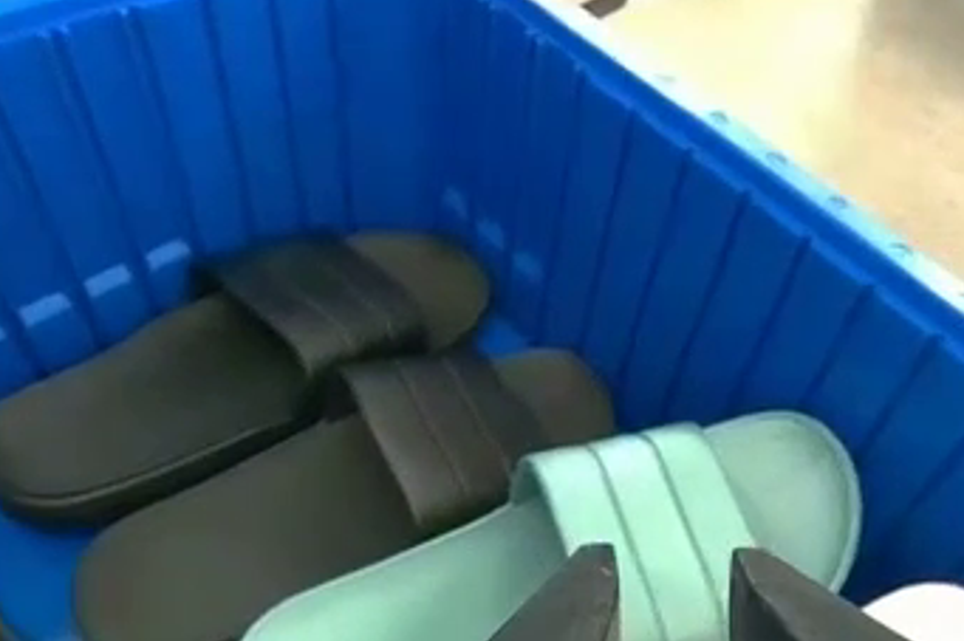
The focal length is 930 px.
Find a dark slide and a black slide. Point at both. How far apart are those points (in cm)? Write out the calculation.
Dark slide: pixel (397, 470), depth ~ 41.1 cm
Black slide: pixel (196, 393), depth ~ 47.1 cm
Difference across the image ~ 12.2 cm
Depth difference = 47.1 - 41.1 = 6.0 cm
Straight-line distance = sqrt(difference across the image**2 + depth difference**2) = sqrt(12.2**2 + 6.0**2) = 13.6 cm
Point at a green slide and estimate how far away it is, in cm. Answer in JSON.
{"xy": [685, 492], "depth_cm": 35.2}
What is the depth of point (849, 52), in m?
2.72
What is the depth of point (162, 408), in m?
0.46
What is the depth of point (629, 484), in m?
0.35
